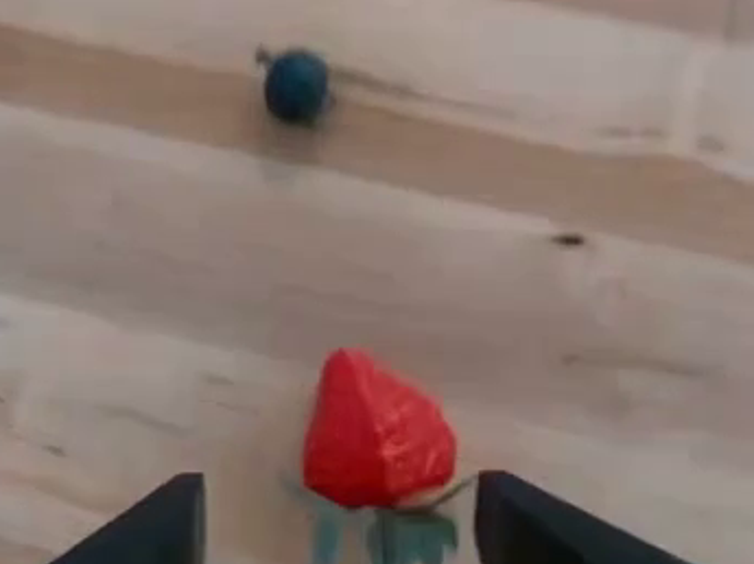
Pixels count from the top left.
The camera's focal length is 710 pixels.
Given the fingertips' 0.051 m straight-line range, does the small blue berry lie in range? True or false? false
I need the image direction: is the small blue berry up or down from the red strawberry at (379, 431) in this shot? up
